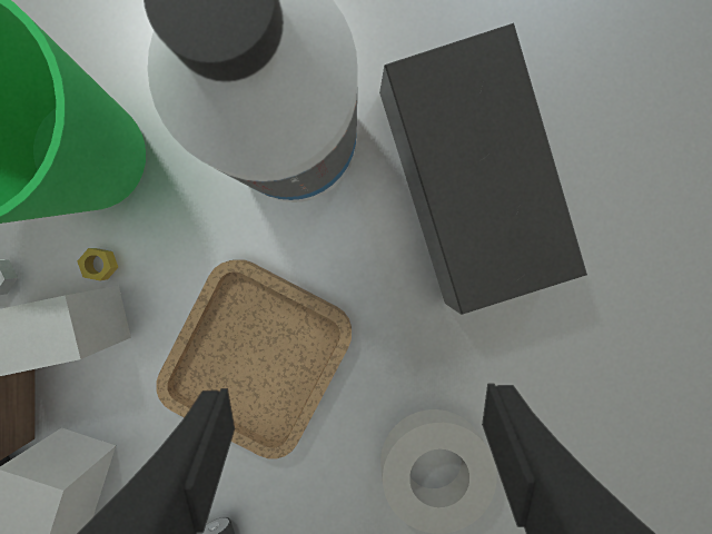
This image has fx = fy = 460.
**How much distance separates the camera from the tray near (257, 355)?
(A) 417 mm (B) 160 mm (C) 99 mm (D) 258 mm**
D

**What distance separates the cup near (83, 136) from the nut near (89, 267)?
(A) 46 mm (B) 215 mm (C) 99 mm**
C

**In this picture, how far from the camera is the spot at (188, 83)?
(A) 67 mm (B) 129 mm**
B

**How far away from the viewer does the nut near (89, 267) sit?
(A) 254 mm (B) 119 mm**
A

